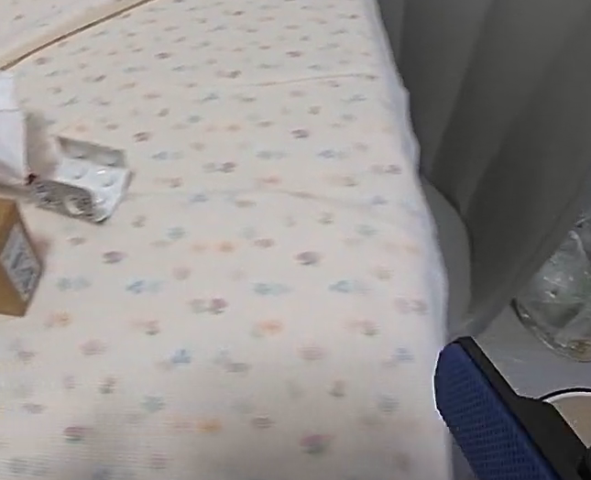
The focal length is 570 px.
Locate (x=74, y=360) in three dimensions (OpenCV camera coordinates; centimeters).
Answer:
(-9.0, 5.2, 21.7)

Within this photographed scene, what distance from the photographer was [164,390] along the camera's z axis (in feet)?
0.697

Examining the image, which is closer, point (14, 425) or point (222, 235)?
point (14, 425)

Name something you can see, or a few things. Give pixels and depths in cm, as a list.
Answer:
- counter [229, 139]: 31.0 cm

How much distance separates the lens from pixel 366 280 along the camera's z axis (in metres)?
0.251

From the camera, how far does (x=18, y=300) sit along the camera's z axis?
22.1cm

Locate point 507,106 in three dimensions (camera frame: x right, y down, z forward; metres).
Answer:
(0.237, -0.140, 0.580)

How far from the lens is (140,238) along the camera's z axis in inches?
10.26

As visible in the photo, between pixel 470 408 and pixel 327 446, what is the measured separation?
0.112m

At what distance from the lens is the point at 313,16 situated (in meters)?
0.409

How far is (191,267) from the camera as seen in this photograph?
252 mm

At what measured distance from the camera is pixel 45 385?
0.684 feet

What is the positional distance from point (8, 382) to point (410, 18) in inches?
24.47

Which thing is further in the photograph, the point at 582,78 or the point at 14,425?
the point at 582,78

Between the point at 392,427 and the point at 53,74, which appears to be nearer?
the point at 392,427

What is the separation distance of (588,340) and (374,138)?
910 mm

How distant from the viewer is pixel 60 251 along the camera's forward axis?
0.829ft

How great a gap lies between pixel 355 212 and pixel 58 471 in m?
0.179
